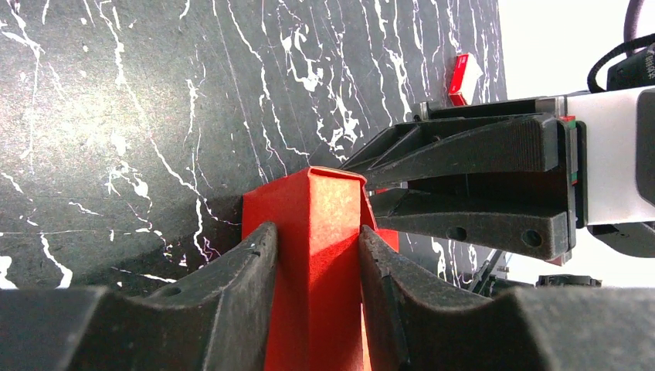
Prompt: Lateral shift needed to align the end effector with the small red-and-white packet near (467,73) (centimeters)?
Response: The horizontal offset in the image from the tool tip to the small red-and-white packet near (467,73) is 19.0 centimeters to the right.

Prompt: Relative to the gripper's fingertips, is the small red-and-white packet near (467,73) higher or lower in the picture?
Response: The small red-and-white packet near (467,73) is higher in the picture.

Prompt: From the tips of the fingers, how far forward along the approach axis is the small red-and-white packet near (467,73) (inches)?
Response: Projected onto the approach axis, the distance from the fingertips to the small red-and-white packet near (467,73) comes to 12.0 inches.

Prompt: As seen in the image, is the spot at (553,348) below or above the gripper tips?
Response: The spot at (553,348) appears below the gripper tips in the image.

